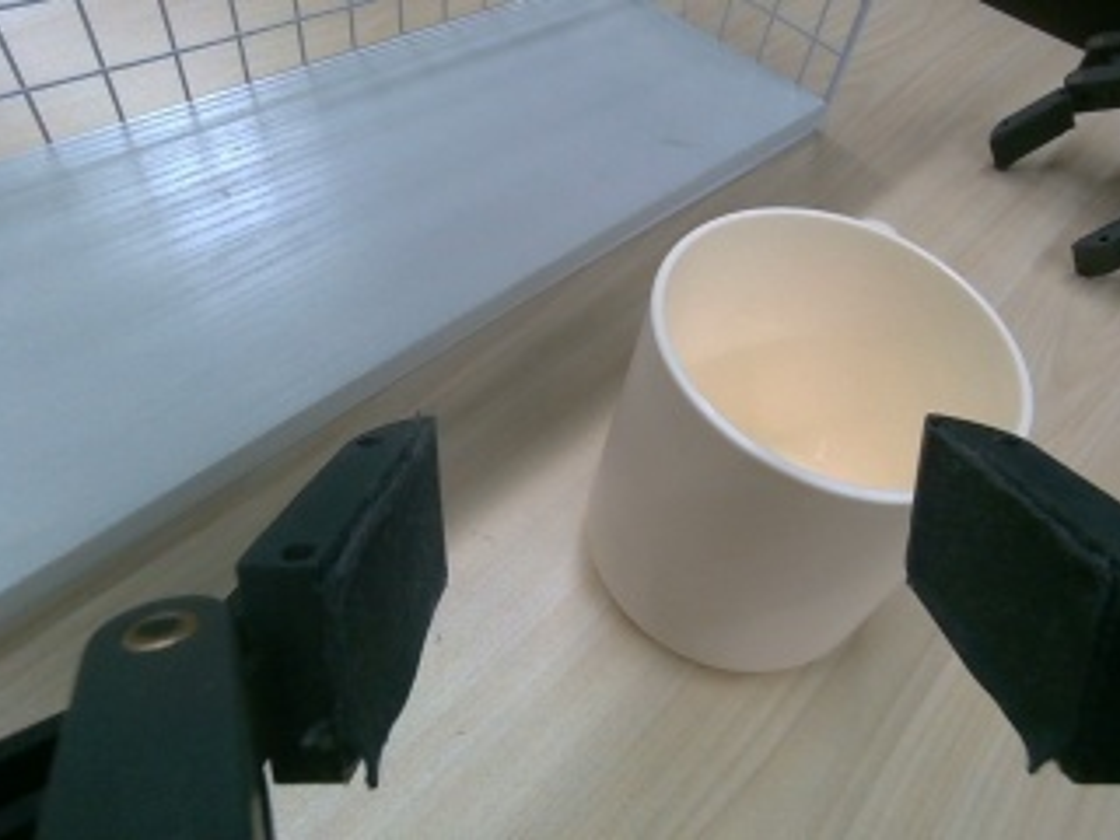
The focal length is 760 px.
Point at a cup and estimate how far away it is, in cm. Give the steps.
Location: (820, 337)
Edge pixels: (622, 606), (925, 253)
Size in pixels = √((925 - 622)² + (606 - 253)²) = 465 px
Actual size ≈ 11.4 cm
Distance from the camera = focal length × actual size / size in pixels = 760 × 11.4 / 465 = 18.6 cm
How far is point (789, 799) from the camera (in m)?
0.18
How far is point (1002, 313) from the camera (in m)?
0.32
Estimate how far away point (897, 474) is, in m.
0.20
